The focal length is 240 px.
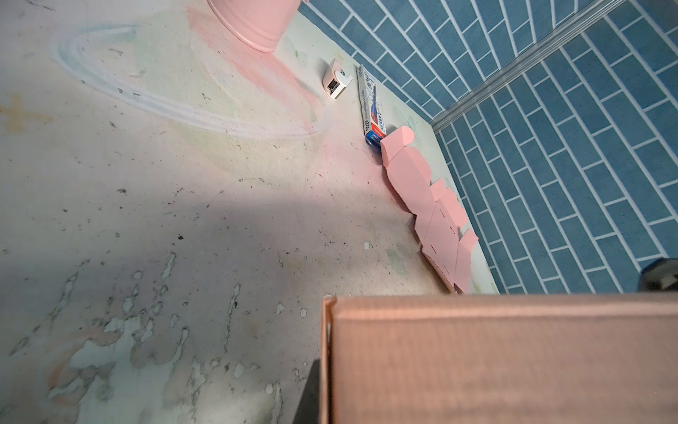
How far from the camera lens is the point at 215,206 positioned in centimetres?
18.6

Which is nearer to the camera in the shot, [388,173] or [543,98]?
[388,173]

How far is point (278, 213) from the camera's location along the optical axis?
226 millimetres

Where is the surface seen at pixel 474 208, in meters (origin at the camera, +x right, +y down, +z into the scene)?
(0.464, -0.067, 0.763)

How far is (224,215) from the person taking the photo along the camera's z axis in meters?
0.19

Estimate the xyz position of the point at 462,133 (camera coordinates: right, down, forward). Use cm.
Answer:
(44.5, -30.6, 79.6)

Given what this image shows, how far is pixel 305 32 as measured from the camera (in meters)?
0.40

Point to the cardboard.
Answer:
[495, 359]

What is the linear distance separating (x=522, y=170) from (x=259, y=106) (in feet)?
2.48

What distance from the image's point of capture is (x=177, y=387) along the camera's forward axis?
5.27 inches

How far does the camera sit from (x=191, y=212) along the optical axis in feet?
0.57

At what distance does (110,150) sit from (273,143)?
13.5 cm

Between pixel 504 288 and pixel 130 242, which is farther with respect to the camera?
pixel 504 288

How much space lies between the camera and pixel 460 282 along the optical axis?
0.47 meters

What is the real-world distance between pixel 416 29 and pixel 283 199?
54.6cm

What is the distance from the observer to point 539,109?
0.66 metres

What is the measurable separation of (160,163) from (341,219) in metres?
0.18

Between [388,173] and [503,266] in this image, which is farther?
[503,266]
